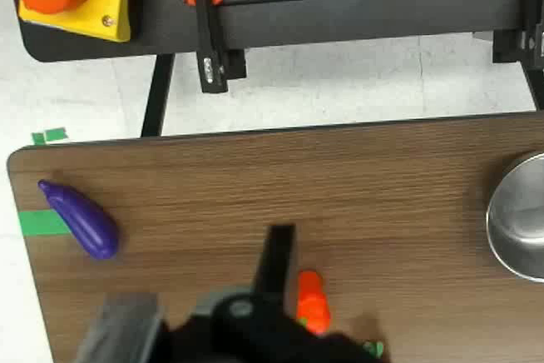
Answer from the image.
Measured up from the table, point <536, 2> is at 2.6 cm.
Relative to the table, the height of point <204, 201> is 0.0 cm.
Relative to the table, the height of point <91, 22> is 3.2 cm.
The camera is 53.0 cm above the table.
